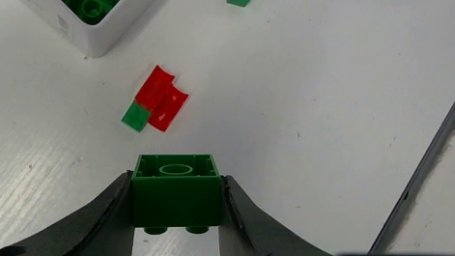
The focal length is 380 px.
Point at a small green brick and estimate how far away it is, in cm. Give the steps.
Position in the image: (137, 117)
Endpoints: (130, 127), (142, 107)
Size in pixels = sqrt((142 - 130)**2 + (127 - 107)**2) = 23 px
True size ~ 1.7 cm
Depth = focal length * true size / size in pixels = 380 * 1.7 / 23 = 28.1 cm
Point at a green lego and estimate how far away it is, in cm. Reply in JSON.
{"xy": [176, 187], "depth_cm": 13.4}
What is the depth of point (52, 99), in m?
0.273
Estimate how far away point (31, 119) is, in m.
0.269
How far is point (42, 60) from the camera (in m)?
0.273
